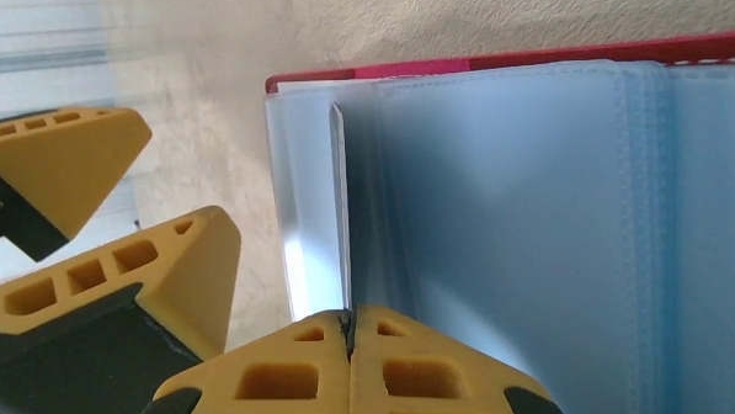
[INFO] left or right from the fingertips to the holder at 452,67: Right
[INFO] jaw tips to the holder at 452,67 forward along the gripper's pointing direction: 30 mm
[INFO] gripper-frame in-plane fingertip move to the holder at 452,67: 20 mm right; 43 mm up
